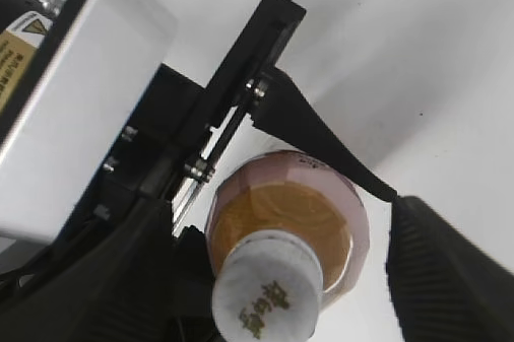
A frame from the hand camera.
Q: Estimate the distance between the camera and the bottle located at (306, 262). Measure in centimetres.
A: 14 cm
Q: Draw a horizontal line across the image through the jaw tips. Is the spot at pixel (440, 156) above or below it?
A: above
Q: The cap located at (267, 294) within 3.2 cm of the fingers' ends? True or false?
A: true
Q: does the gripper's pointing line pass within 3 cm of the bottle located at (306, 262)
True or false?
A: true
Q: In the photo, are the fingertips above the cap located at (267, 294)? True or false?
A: true
